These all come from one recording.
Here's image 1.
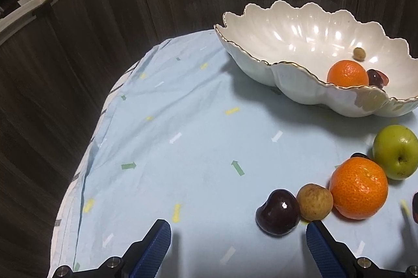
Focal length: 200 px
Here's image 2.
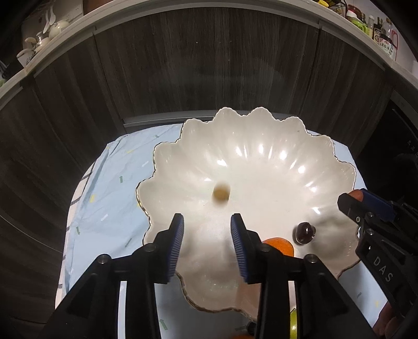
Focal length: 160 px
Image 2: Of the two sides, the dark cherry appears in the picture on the right.
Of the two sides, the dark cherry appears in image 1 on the right.
